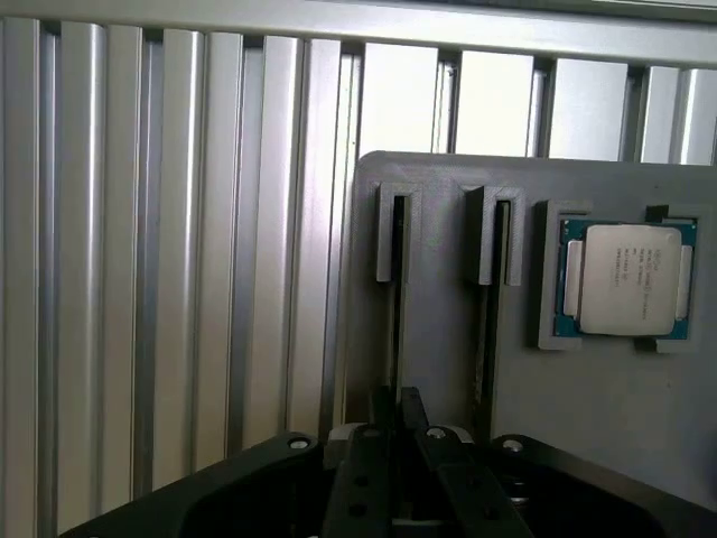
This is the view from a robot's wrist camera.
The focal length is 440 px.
**Question:** How far away does the surface at 113,123 sit from the point where this was shot, in mm?
**Answer:** 175 millimeters

**Question:** Does the processor at 627,278 sit beyond the 70 millimeters mark from the camera?
**Answer:** yes

**Question:** Measure the straight-line distance from the ram at 398,303 to the processor at 627,278. Give it in mm.
**Answer:** 85 millimeters

**Question:** What's the camera's distance to the surface at 552,378, in mm?
**Answer:** 176 millimeters

**Question:** Estimate depth: the gray holder at 439,258. Give it in mm.
**Answer:** 171 millimeters

**Question:** Please tell me whether the surface at 42,405 or the ram at 398,303 is farther from the camera.
**Answer:** the surface at 42,405

